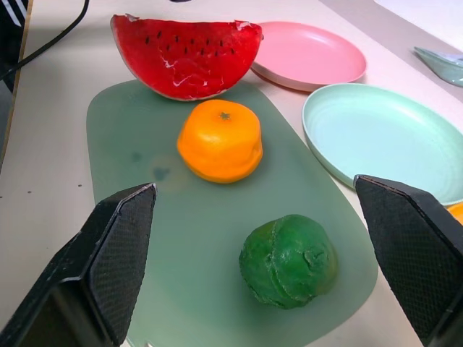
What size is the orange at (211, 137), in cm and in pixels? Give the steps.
True size ~ 7.0 cm
Edges: (182, 128), (262, 154)
Size in pixels = sqrt((262 - 182)**2 + (154 - 128)**2) = 84 px
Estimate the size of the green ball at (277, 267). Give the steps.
True size ~ 5.6 cm
Edges: (247, 284), (329, 240)
Size in pixels = sqrt((329 - 247)**2 + (284 - 240)**2) = 93 px
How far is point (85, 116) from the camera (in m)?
0.295
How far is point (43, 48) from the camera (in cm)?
36.9
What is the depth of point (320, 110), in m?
0.343
